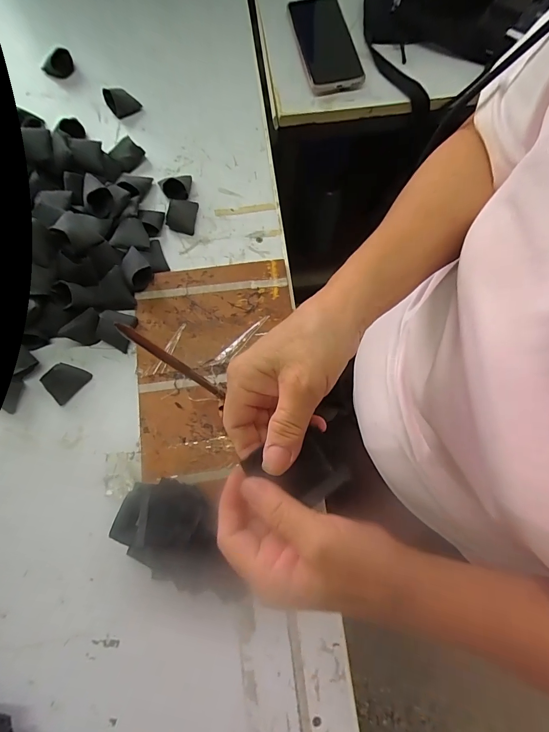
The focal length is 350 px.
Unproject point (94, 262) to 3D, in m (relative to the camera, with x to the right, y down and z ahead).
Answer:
(-0.198, -0.114, 0.382)

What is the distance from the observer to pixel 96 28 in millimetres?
531

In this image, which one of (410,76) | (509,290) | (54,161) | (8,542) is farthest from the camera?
(410,76)

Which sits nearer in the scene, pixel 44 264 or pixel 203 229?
pixel 44 264

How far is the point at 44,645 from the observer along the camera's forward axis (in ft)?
1.095

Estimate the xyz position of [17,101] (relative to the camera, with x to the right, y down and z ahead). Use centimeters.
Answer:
(-35.5, -36.5, 48.3)

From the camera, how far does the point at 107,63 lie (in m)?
0.506

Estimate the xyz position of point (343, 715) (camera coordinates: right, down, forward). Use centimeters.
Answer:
(6.3, 31.7, 31.7)

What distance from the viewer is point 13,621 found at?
1.112 ft

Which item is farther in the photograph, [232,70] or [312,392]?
[232,70]

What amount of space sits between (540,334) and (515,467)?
7.4 centimetres

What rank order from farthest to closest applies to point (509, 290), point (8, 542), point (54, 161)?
point (54, 161)
point (8, 542)
point (509, 290)

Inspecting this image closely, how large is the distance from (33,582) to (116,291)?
306mm

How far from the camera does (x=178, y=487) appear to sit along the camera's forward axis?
343 millimetres

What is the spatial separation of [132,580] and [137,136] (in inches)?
20.95

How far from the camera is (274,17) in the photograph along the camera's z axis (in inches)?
18.75

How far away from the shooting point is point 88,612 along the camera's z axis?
13.29 inches

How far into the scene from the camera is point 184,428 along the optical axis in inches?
14.41

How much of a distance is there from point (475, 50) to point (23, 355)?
2.259ft

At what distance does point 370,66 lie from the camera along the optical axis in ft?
1.542

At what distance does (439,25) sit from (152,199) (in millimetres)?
448

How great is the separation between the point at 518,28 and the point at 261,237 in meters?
0.429
